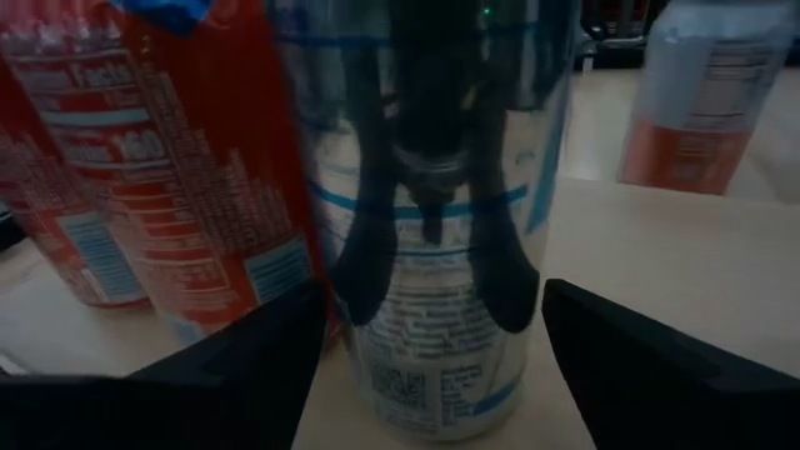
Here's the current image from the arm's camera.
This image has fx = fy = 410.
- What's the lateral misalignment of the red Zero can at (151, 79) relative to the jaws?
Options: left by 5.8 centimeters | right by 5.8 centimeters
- left by 5.8 centimeters
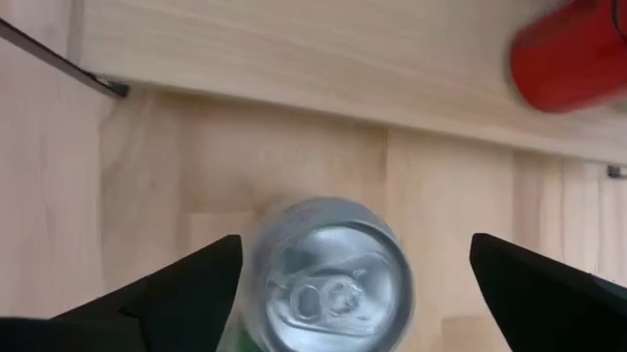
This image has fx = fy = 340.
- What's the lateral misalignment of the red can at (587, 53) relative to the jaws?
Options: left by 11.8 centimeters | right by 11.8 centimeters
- right by 11.8 centimeters
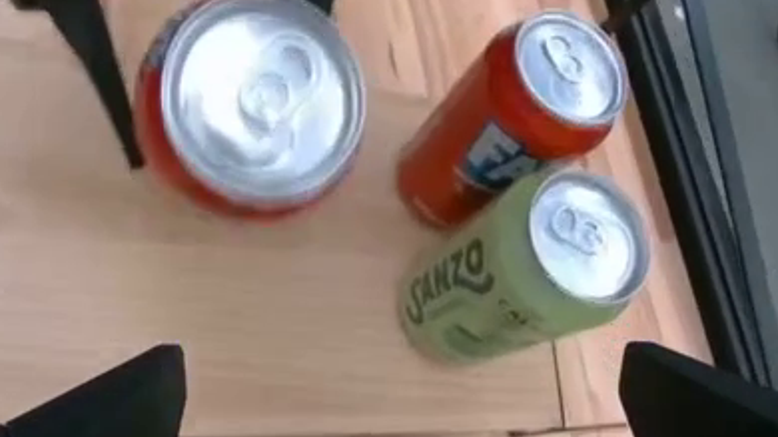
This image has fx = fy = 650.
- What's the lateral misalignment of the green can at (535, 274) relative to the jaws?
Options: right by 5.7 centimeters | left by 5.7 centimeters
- right by 5.7 centimeters
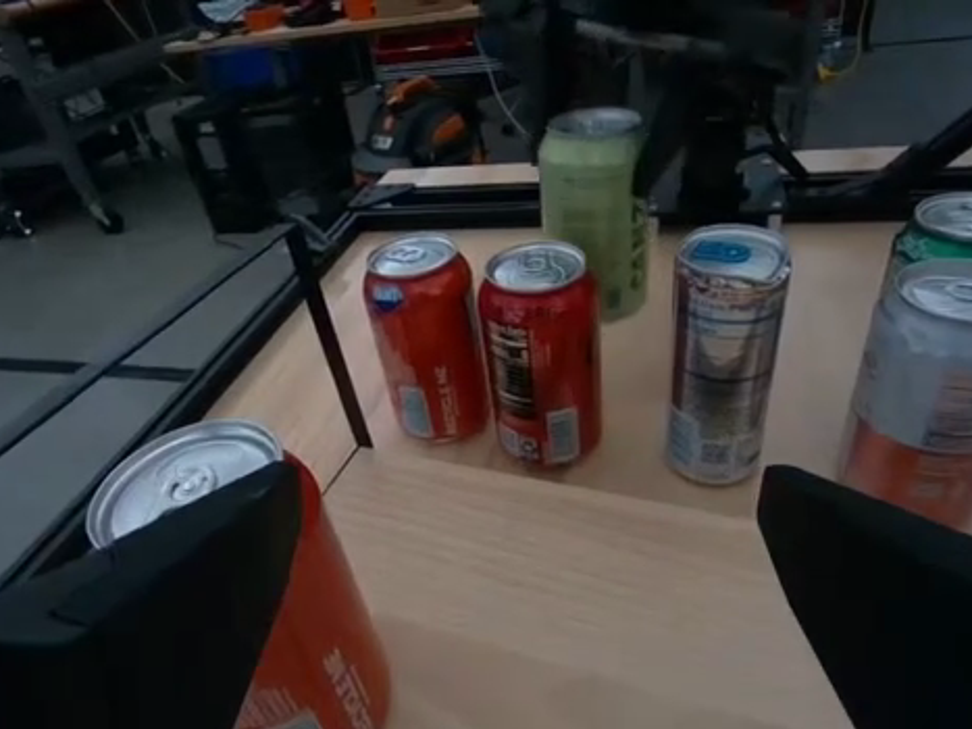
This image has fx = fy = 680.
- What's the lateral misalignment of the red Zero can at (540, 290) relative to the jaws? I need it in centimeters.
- right by 2.0 centimeters
